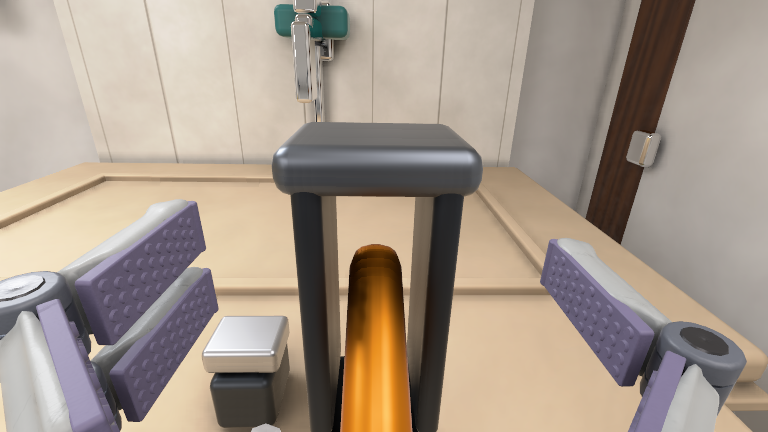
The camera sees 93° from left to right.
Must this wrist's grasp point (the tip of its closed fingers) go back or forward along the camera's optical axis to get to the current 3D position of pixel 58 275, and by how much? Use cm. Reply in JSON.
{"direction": "back", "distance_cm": 5.3}

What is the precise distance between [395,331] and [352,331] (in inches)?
0.91

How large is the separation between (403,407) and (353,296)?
0.07 m

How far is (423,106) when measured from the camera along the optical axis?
3.940 ft

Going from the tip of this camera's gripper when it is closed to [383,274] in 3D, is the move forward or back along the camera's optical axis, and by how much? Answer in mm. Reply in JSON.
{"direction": "forward", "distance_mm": 87}

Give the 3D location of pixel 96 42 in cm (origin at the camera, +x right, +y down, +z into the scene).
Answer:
(-86.2, -52.0, 109.9)

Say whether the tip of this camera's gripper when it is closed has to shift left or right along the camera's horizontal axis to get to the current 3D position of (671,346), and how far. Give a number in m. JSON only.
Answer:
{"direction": "right", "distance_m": 0.066}

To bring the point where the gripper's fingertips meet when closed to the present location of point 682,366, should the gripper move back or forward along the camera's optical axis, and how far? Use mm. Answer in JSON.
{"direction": "back", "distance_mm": 55}

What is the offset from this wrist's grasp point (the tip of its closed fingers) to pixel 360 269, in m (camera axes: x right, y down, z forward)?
(-0.012, 0.017, 0.090)

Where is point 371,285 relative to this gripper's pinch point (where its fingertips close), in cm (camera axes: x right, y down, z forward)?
(-0.5, 2.5, 8.1)

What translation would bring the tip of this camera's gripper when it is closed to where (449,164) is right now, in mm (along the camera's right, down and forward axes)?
(32, -39, 33)

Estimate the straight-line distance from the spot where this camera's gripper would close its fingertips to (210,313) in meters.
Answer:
0.06

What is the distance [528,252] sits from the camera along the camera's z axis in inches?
26.11

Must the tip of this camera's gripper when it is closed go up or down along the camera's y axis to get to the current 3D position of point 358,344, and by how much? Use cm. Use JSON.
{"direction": "down", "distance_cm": 5.1}

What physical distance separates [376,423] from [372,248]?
10.0cm

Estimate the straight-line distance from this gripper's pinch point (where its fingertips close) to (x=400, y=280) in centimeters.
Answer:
9.7

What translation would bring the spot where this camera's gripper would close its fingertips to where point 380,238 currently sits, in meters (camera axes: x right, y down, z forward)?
(-0.005, 0.029, 0.596)

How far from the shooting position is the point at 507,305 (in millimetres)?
535

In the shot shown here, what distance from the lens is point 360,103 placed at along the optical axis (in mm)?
1191

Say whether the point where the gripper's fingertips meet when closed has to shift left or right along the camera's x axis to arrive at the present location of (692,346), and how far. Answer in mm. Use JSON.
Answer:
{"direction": "right", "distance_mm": 70}
